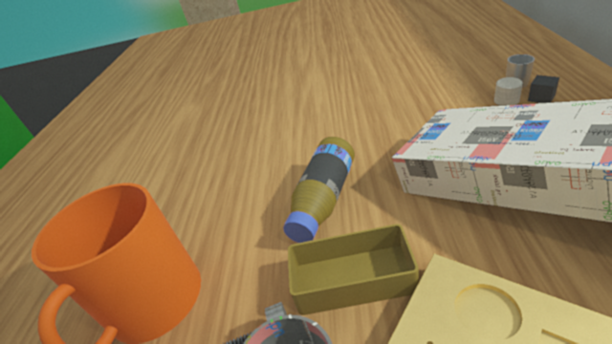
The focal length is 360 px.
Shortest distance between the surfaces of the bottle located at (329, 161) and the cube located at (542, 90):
9.4 inches
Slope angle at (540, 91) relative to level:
90°
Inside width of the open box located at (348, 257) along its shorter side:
1.8 inches
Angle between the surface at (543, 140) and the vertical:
73°
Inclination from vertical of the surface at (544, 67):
90°
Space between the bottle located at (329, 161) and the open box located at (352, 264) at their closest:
0.5 inches
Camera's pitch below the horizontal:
38°
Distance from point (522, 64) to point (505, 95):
2.1 inches
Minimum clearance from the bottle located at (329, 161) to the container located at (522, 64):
9.8 inches
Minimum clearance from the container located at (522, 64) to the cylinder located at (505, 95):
0.8 inches
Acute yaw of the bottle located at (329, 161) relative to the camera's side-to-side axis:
70°
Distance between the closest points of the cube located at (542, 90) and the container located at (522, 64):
0.6 inches
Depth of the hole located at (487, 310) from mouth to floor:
0.2 inches
